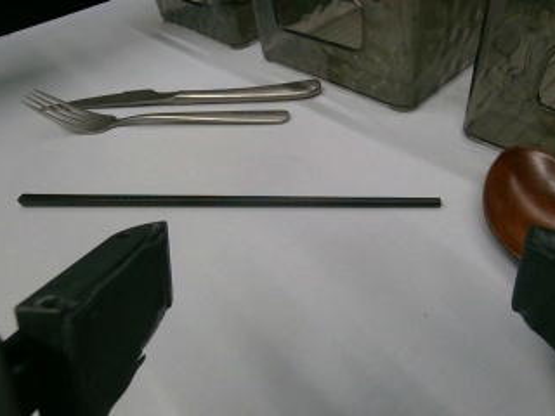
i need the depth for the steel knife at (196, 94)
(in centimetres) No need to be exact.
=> 29 cm
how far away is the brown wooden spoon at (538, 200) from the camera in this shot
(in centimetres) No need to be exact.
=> 15 cm
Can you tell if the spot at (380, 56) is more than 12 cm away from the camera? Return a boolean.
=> True
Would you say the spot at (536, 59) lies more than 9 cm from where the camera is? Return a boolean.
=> True
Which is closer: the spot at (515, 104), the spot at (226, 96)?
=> The spot at (515, 104)
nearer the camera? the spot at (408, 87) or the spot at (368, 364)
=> The spot at (368, 364)
